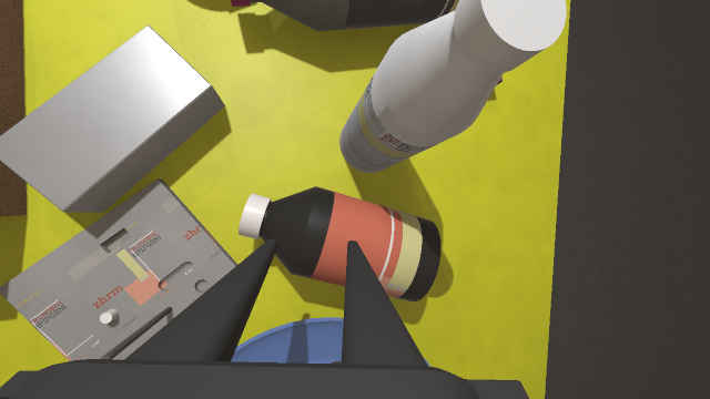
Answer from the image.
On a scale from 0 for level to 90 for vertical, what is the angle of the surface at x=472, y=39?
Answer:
roughly 90°
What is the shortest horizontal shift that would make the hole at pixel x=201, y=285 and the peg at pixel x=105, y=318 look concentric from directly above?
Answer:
roughly 2.3 inches
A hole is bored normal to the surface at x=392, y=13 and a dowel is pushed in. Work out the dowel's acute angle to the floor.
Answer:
roughly 7°
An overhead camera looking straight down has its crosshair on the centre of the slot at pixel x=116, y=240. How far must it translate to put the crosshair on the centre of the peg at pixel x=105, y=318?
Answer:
roughly 2.0 inches
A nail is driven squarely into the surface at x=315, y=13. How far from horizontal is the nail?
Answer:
roughly 9°
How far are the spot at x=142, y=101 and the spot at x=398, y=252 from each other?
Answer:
roughly 7.6 inches
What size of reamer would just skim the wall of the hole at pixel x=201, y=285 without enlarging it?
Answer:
roughly 0.4 inches
